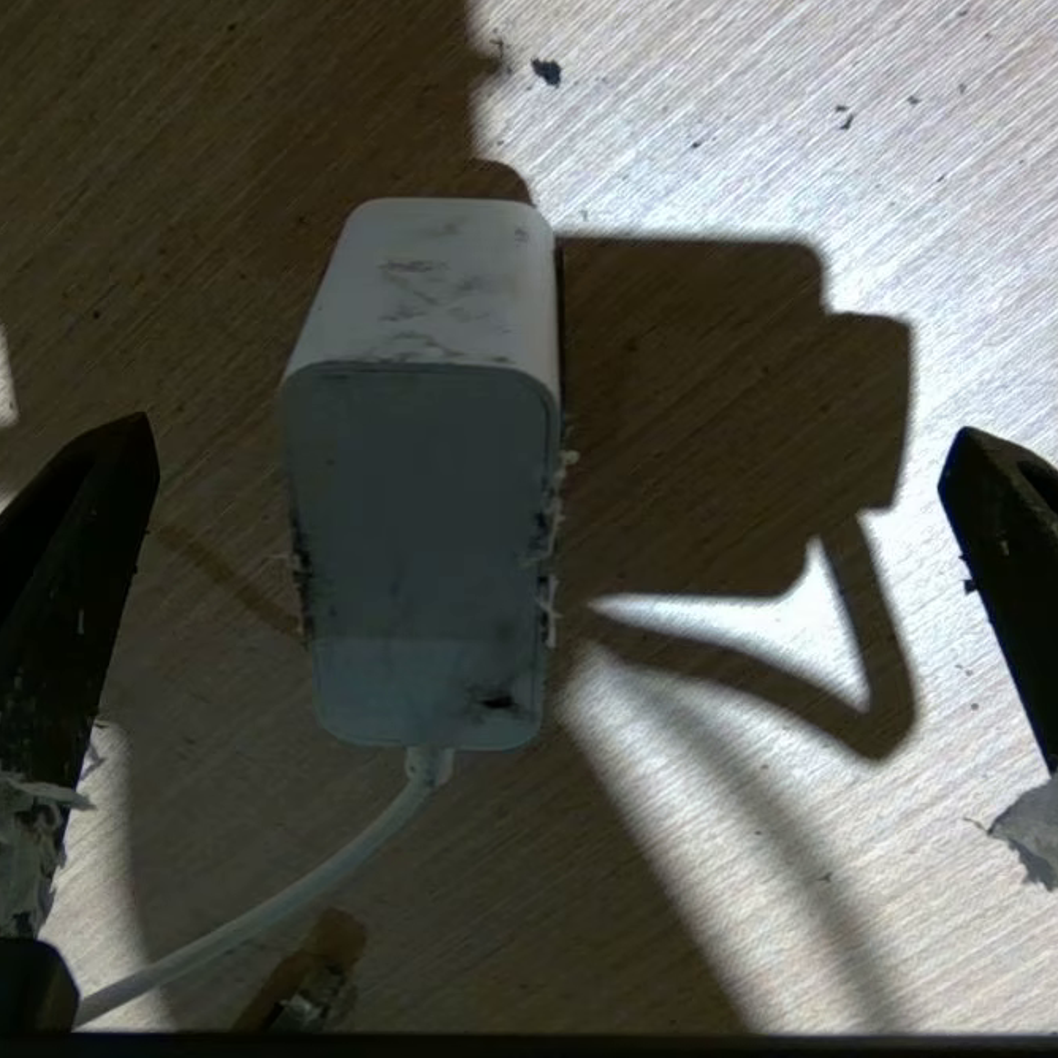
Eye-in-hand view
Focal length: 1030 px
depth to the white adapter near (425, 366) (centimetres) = 10
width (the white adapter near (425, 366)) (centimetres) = 3
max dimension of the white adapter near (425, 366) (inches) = 3
